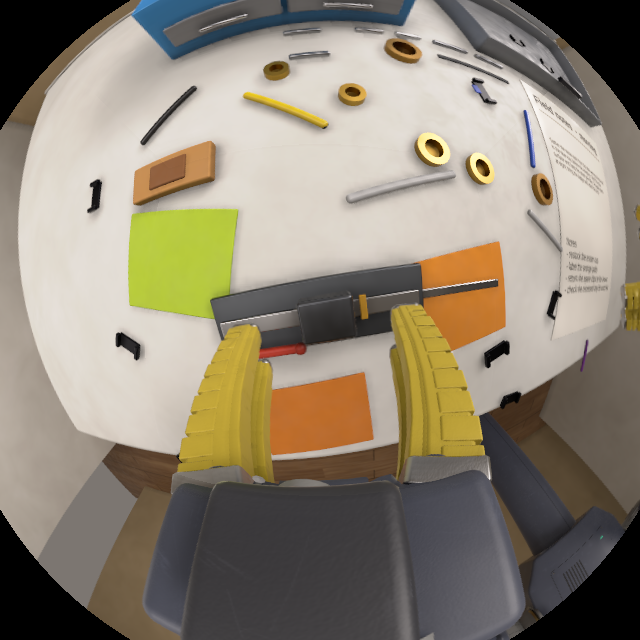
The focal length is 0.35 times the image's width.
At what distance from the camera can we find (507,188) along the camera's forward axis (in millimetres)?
218

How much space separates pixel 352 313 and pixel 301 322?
2.01 inches

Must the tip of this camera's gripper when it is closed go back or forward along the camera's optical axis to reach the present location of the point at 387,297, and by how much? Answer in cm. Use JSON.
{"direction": "forward", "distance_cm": 10.0}

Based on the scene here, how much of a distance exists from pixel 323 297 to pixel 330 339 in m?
0.04

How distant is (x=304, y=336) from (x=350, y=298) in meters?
0.06

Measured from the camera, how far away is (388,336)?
282mm

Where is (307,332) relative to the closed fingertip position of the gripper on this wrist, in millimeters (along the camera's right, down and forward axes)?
(-17, -4, 77)

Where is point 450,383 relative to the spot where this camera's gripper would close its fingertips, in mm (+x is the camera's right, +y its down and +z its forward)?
(43, 6, -76)

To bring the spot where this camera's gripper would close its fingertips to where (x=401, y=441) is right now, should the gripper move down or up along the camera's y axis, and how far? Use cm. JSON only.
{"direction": "down", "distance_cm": 3.7}

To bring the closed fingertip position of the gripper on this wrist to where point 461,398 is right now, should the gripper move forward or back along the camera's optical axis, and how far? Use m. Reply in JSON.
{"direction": "back", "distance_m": 0.083}

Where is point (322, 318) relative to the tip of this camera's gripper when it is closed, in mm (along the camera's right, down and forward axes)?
(-2, -18, 73)

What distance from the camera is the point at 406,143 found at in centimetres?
20.8

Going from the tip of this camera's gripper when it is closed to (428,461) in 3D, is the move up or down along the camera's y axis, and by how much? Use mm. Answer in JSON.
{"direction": "down", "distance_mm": 20}

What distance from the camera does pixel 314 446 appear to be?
33.3cm

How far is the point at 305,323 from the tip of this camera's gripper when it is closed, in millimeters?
78

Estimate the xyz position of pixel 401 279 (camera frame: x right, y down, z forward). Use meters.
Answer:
(0.095, -0.047, 0.247)

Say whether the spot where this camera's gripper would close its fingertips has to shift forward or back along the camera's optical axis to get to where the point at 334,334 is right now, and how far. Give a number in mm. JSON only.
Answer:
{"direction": "forward", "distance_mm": 78}

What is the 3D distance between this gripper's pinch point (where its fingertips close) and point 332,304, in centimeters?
7.7

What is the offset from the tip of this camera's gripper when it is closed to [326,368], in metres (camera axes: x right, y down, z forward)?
(0.004, 0.048, 0.148)

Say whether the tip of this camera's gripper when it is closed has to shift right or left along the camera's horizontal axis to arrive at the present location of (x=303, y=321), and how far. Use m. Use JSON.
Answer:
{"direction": "left", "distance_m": 0.021}
